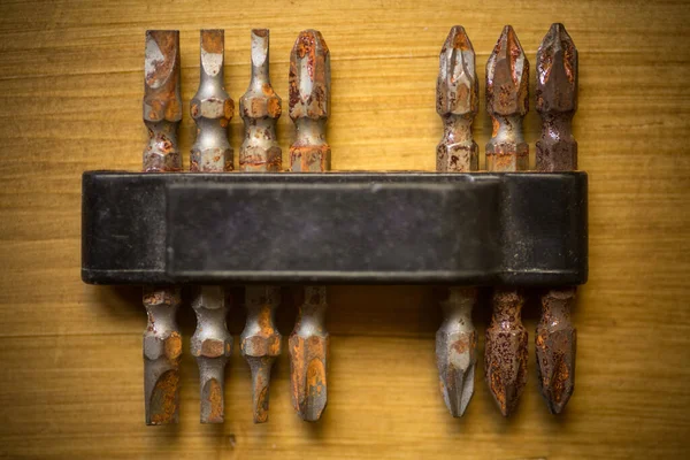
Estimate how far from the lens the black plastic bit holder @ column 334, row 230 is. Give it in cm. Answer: 19.1 cm
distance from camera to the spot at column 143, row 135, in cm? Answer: 20.4 cm
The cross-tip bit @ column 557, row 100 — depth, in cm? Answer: 19.3 cm
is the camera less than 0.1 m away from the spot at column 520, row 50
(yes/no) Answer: no
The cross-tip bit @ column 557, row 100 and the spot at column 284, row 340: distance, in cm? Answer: 6.2 cm
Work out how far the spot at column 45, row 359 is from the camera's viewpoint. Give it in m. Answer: 0.206 m
